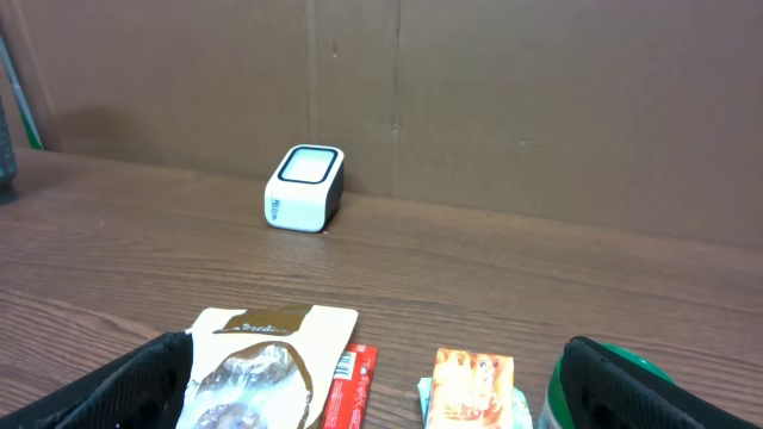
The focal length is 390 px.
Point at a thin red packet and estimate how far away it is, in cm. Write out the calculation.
Location: (353, 374)
Opposite edges: (331, 383), (367, 391)
Span in pixels = sqrt((367 - 331)^2 + (391 - 383)^2) = 37 px
Physical span: about 2.8 cm
Distance = focal length * physical span / span in pixels = 390 * 2.8 / 37 = 29.5 cm
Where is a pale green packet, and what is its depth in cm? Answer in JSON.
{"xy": [520, 411], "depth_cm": 23.5}
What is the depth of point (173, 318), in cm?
37.2
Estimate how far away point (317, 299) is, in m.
0.405
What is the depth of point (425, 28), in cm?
54.0
